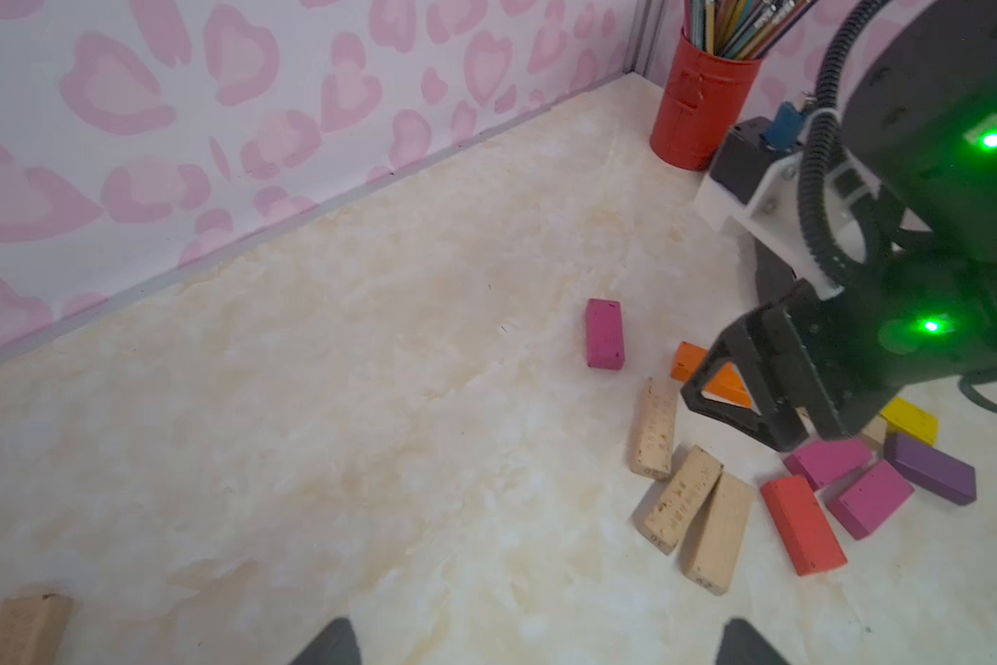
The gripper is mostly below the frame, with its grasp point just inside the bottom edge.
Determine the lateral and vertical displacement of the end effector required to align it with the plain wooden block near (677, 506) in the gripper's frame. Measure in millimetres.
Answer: right: 94, then down: 134
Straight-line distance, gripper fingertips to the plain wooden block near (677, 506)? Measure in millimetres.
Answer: 248
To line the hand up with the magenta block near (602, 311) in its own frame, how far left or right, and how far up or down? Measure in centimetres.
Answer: right: 5.5, then down: 5.4
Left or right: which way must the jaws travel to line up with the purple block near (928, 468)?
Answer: right
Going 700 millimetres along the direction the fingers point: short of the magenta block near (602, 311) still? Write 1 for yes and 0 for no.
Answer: 0
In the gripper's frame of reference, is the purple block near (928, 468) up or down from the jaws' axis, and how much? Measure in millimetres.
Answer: down: 135
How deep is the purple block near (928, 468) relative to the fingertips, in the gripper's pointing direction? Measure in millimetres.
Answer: 227
